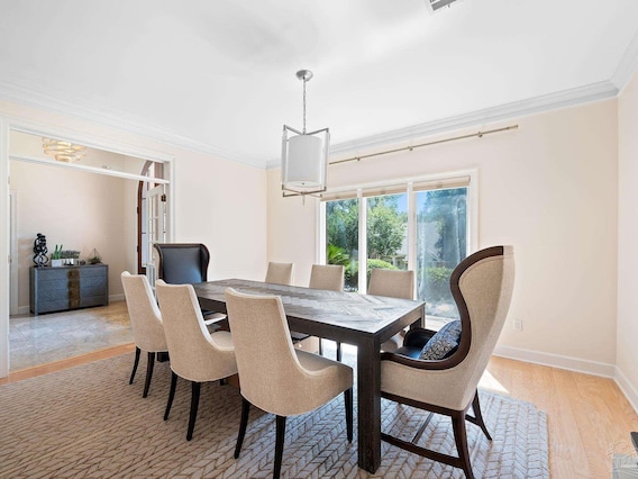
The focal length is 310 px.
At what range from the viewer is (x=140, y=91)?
9.32 feet

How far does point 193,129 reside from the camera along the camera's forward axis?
3.83 meters

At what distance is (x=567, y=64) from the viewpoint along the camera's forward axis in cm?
248

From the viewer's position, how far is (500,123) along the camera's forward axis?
3.29 meters

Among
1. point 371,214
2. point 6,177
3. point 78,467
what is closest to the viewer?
point 78,467

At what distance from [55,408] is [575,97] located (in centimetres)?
501

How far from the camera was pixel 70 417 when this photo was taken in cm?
203

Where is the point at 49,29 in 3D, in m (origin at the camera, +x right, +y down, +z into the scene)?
(-1.81, -1.41, 1.99)

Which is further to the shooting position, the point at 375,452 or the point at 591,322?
the point at 591,322

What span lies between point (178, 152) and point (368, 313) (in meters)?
3.48

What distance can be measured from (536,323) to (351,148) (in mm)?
2992

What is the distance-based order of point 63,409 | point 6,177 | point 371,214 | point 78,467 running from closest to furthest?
point 78,467 → point 63,409 → point 6,177 → point 371,214

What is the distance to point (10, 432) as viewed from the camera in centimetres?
186

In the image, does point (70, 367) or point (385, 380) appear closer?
point (385, 380)

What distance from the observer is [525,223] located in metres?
3.15

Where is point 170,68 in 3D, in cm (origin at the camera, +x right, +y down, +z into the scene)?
(-122, -140, 245)

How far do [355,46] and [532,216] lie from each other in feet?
7.80

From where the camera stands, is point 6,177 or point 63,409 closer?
point 63,409

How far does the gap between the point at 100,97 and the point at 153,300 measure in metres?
2.21

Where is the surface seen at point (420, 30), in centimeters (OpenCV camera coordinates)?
(67, -139, 206)

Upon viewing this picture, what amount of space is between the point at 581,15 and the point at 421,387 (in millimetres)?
2433

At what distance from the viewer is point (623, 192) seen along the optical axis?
2.60 metres

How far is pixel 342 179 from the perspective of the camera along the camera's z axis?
4465mm
